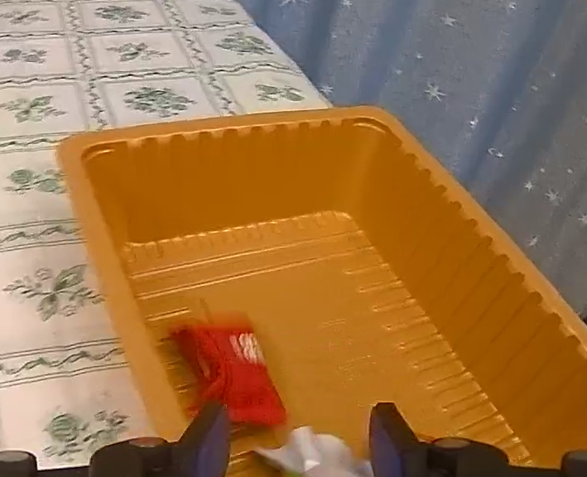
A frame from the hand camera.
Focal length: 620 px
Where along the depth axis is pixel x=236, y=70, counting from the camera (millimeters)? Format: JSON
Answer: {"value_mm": 510}
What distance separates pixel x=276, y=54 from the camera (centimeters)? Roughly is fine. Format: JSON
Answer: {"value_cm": 55}
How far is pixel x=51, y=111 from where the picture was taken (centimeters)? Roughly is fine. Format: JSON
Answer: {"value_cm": 41}
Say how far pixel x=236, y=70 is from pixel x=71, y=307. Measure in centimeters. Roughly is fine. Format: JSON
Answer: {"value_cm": 28}
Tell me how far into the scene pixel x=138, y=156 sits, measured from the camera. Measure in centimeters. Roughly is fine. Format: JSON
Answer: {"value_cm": 32}
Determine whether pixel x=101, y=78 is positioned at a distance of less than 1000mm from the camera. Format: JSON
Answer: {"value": true}
